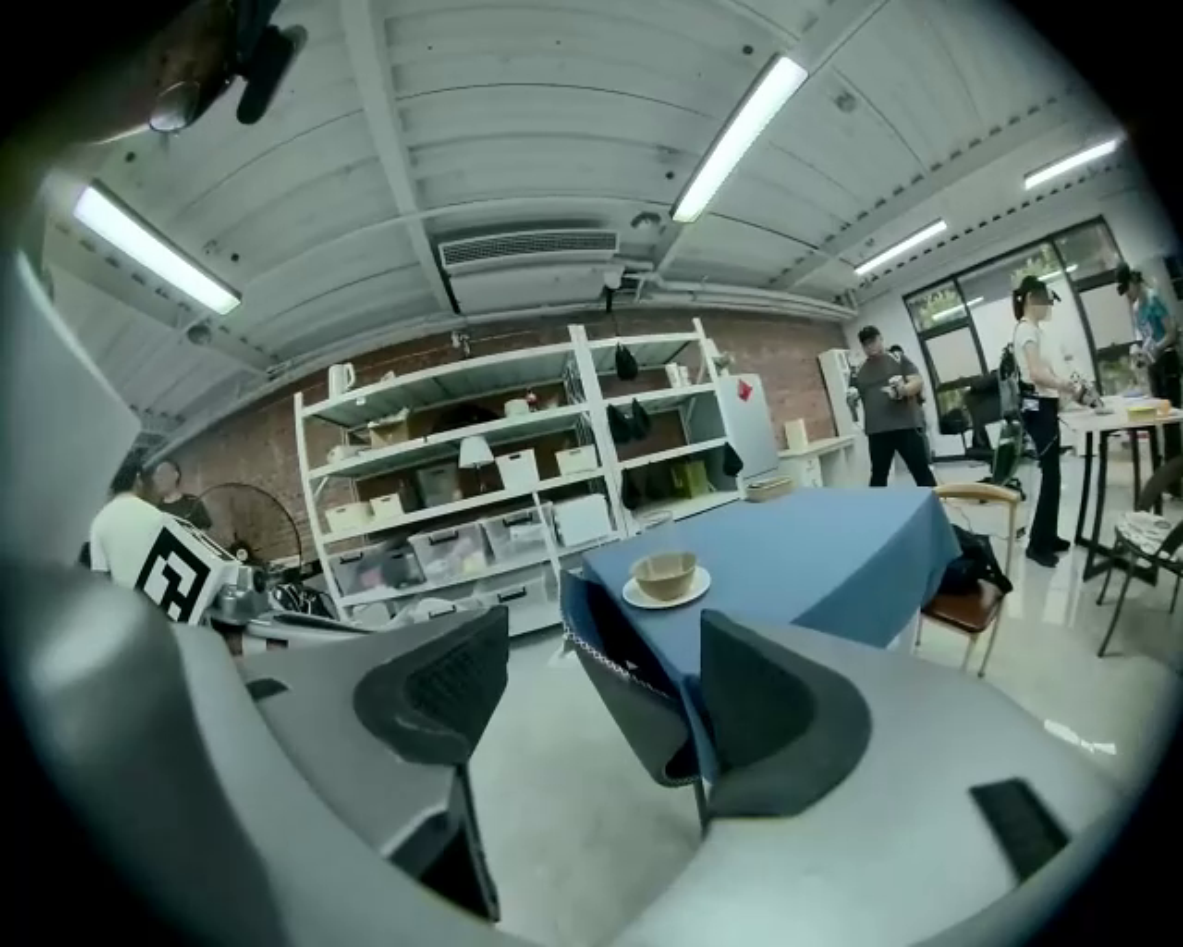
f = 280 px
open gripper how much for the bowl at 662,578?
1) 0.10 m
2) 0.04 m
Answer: 1)
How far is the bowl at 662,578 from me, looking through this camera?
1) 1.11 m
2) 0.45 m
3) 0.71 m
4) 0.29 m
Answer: 2)
